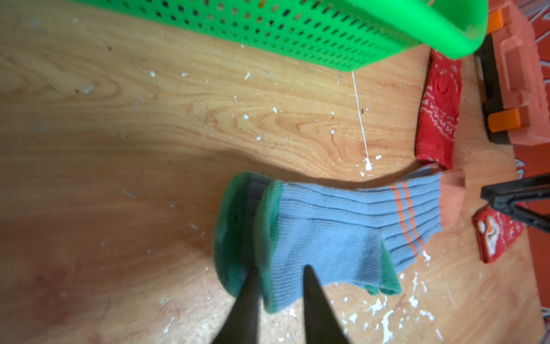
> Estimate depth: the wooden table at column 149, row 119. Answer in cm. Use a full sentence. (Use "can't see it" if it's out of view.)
From where the picture was taken, the wooden table at column 149, row 119 is about 11.7 centimeters away.
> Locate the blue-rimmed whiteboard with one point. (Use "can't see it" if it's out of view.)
can't see it
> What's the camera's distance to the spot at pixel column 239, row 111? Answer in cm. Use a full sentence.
The spot at pixel column 239, row 111 appears at a camera distance of 14.5 centimeters.
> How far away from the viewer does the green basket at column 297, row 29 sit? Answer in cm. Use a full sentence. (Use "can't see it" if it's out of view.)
Along the camera's viewing axis, the green basket at column 297, row 29 is 12.3 centimeters out.
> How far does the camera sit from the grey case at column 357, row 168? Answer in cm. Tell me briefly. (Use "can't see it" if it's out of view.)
can't see it
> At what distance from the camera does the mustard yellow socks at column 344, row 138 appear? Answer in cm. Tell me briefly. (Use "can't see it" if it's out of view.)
can't see it
